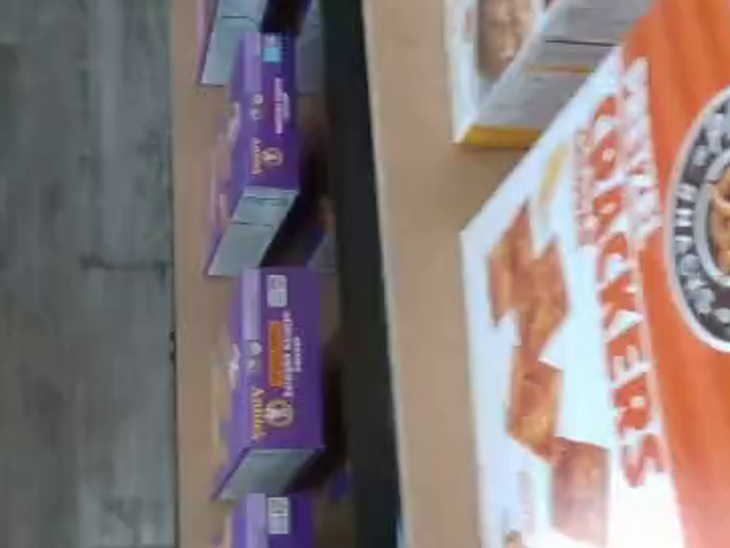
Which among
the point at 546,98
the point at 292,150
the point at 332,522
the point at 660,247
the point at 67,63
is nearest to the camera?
the point at 660,247

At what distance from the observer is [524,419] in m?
0.36

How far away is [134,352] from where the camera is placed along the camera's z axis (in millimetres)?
1134

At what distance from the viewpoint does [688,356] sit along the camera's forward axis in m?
0.27

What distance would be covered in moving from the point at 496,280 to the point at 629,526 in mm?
116

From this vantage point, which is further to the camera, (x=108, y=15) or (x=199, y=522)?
(x=108, y=15)

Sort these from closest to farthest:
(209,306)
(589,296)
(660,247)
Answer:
(660,247), (589,296), (209,306)

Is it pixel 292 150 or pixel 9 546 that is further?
pixel 9 546

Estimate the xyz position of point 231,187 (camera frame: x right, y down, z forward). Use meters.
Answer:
(-0.109, -0.071, 0.987)

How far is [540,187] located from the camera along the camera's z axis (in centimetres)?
36.4

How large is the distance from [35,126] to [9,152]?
39 mm

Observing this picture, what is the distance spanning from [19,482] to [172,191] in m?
0.30

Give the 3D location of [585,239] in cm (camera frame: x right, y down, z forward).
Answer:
(5.9, -0.9, 32.7)

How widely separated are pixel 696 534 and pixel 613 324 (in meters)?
0.06

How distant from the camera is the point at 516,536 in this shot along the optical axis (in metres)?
0.37

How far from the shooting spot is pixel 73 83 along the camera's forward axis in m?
1.22

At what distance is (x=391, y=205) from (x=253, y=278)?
0.47 metres

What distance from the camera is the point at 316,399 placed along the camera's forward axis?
873mm

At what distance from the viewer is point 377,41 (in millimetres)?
460

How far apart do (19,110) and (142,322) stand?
25.1cm

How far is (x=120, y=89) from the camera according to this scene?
4.037 ft

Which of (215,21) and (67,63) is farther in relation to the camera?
(67,63)

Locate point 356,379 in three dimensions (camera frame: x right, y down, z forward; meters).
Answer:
(-0.003, 0.040, 0.461)
